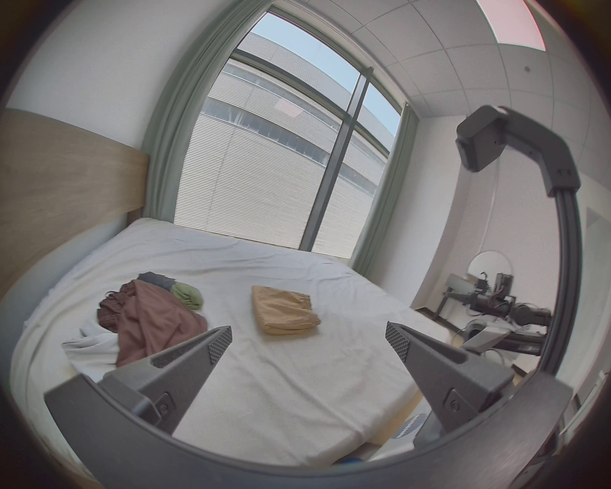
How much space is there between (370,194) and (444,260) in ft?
4.875

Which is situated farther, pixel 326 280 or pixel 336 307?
pixel 326 280

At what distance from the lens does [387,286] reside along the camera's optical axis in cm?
213.5

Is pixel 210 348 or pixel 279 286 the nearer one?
pixel 210 348

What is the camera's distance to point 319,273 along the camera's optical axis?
124.2 cm

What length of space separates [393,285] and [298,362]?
2071 mm

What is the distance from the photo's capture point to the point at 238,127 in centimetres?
120.6

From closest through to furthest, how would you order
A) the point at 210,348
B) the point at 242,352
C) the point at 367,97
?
the point at 210,348 < the point at 242,352 < the point at 367,97

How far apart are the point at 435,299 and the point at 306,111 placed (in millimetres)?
3066

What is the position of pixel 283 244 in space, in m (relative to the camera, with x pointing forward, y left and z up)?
(1.815, 0.241, 0.000)

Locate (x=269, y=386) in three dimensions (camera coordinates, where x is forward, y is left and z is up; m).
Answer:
(0.322, 0.088, -0.346)

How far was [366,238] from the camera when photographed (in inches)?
83.37

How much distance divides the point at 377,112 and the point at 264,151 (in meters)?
1.764

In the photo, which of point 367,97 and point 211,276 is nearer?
point 211,276

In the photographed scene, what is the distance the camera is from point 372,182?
208.7cm

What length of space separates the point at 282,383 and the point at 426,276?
215.8 cm

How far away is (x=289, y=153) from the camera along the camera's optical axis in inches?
59.49

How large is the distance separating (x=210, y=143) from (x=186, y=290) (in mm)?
1282

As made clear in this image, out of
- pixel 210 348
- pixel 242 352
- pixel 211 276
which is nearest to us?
pixel 210 348

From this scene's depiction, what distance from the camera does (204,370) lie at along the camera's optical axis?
0.061 metres

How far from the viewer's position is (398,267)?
2.058 metres

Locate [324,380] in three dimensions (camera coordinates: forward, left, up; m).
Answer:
(0.383, -0.054, -0.383)

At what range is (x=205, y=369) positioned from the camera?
0.201ft
